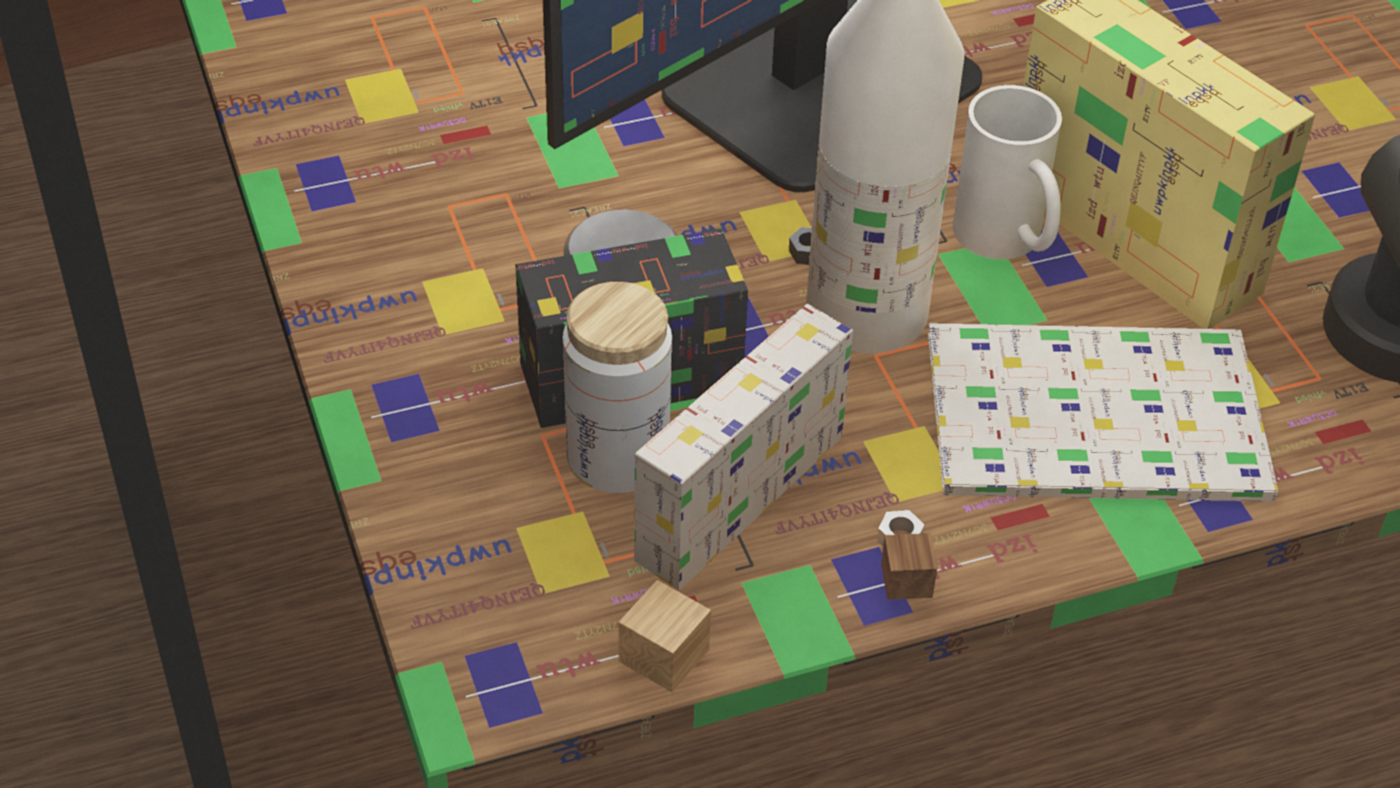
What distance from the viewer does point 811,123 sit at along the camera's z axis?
5.591 ft

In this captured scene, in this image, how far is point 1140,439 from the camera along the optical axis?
1483 mm

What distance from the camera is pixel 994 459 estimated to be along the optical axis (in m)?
1.467

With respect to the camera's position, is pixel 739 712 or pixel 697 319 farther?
pixel 697 319

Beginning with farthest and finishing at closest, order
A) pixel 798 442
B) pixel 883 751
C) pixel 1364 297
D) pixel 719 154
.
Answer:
pixel 883 751
pixel 719 154
pixel 1364 297
pixel 798 442

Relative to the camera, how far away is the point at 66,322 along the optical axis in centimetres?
272.6

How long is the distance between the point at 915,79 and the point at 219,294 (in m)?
1.575

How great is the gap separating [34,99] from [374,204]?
2.556 feet

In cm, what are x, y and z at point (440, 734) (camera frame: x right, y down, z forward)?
(-15.6, 20.4, 131.8)

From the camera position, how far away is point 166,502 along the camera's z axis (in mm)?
2529

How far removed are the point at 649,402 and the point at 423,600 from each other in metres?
0.190

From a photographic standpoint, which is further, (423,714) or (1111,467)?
(1111,467)

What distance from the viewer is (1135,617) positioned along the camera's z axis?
96.34 inches

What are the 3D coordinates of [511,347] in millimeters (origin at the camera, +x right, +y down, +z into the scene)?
(-132, -33, 1543)

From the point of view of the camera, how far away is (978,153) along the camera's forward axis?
61.42 inches

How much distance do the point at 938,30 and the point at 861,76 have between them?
0.183 ft

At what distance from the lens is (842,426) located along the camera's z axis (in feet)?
4.860
